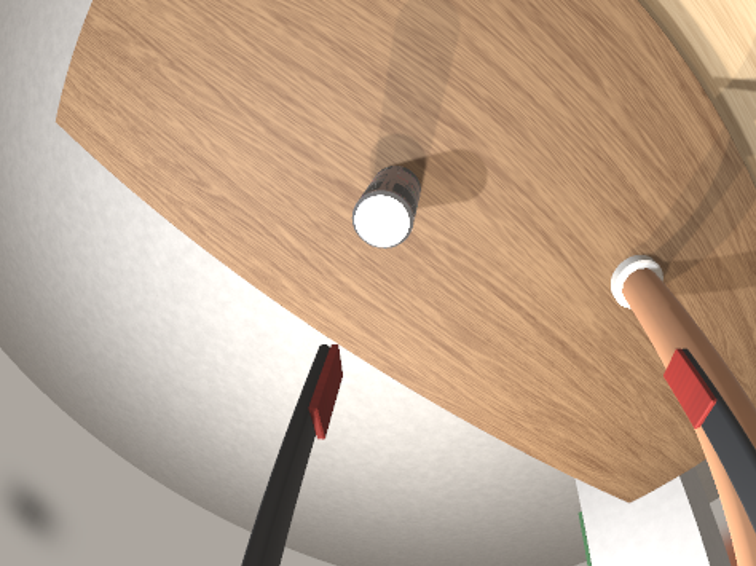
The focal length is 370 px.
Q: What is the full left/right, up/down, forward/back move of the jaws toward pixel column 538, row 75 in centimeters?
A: right by 9.9, up by 10.7 and forward by 39.4
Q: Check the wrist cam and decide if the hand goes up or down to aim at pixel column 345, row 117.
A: up
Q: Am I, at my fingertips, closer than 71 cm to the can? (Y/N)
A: Y
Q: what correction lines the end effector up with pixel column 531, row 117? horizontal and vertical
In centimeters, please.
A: right by 9.4 and up by 5.2
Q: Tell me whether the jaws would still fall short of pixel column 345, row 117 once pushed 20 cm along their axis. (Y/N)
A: Y
